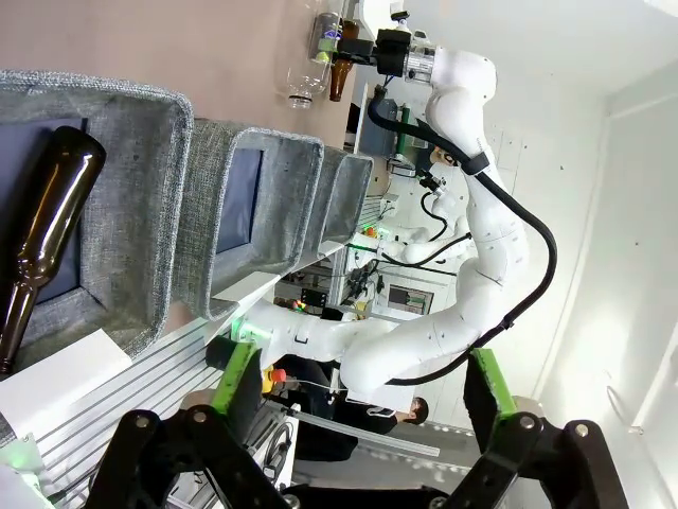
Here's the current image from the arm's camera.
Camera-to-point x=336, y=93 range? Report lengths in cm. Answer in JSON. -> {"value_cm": 81}
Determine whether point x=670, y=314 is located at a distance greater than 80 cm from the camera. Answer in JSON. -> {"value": true}
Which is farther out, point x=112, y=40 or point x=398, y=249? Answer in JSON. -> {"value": "point x=398, y=249"}
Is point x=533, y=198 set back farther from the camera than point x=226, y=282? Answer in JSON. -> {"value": true}
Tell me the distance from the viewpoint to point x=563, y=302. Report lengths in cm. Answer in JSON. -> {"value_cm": 339}
